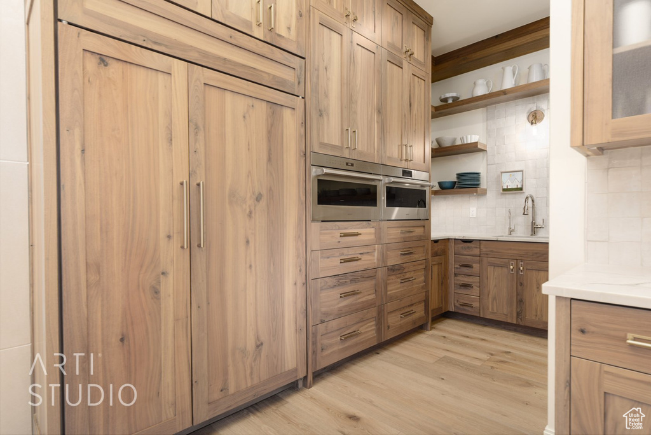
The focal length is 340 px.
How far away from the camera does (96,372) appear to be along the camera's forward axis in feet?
4.21

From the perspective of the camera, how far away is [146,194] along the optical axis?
1.40m

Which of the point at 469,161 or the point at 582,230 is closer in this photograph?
the point at 582,230

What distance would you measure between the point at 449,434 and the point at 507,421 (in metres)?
0.35

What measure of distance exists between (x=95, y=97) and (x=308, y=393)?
1873 mm

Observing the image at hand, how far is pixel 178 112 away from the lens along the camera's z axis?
58.7 inches

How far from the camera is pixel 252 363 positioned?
178 centimetres

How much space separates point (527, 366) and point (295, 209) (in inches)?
79.2

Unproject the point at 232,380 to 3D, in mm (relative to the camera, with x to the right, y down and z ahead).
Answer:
(-470, 821, 1695)

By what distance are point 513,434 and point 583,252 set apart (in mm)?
948

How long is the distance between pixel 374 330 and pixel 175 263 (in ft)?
5.39

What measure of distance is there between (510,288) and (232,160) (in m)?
2.78

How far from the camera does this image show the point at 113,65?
1.32 meters

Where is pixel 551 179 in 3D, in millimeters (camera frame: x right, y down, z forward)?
(1044, -173, 1553)

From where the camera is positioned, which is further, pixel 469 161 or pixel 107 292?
pixel 469 161

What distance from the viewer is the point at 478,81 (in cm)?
367

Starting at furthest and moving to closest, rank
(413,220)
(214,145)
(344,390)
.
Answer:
1. (413,220)
2. (344,390)
3. (214,145)

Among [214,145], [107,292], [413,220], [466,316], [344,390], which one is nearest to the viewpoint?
[107,292]

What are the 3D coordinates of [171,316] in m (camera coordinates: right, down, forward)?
(-0.68, 0.43, 1.48)

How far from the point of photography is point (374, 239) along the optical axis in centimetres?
255

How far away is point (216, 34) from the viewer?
5.30 feet

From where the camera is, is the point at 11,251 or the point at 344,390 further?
the point at 344,390

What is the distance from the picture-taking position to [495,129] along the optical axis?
3.74 m
